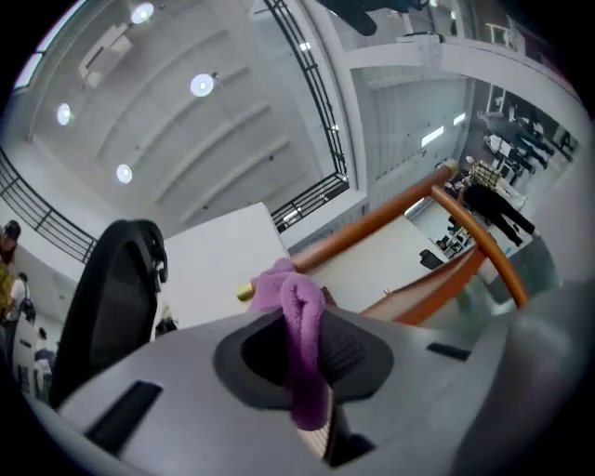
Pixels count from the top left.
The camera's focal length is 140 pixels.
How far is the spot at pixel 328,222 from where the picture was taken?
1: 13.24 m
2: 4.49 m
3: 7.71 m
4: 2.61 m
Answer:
4
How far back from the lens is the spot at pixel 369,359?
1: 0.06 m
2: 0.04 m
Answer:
2
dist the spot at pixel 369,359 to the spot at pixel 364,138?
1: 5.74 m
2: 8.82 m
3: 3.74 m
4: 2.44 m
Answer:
4
